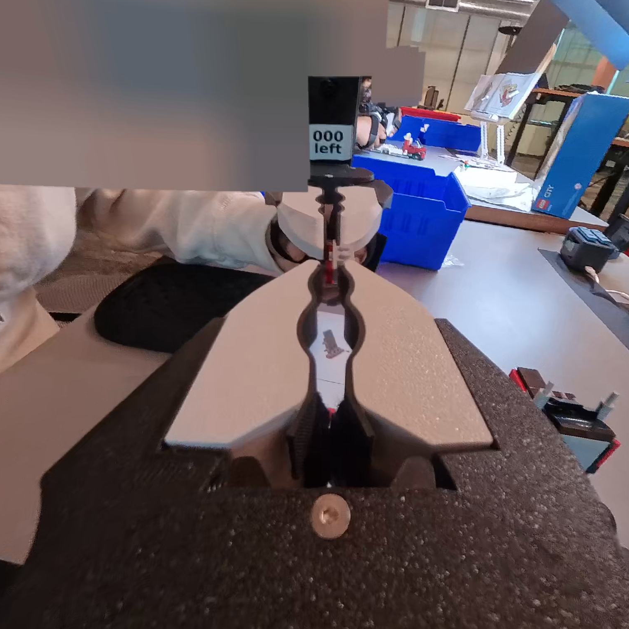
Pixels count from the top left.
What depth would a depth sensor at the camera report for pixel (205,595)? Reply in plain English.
It's roughly 1.8 inches from the lens.

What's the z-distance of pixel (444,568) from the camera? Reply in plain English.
Approximately 1.9 inches.

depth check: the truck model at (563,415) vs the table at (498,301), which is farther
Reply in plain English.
The table is farther.

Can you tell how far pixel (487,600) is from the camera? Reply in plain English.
Pixel (487,600) sits about 1.8 inches away.

